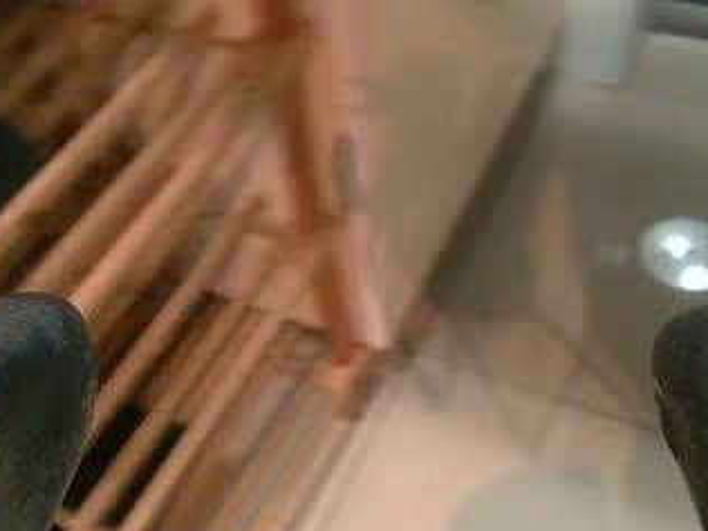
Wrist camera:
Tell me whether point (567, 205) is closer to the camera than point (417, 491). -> No
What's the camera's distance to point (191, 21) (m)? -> 0.547
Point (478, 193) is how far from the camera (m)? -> 1.012
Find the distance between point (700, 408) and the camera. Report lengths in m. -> 0.094
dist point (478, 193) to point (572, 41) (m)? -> 0.199
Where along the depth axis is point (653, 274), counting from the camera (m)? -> 0.943
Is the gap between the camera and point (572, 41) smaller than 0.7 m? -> No
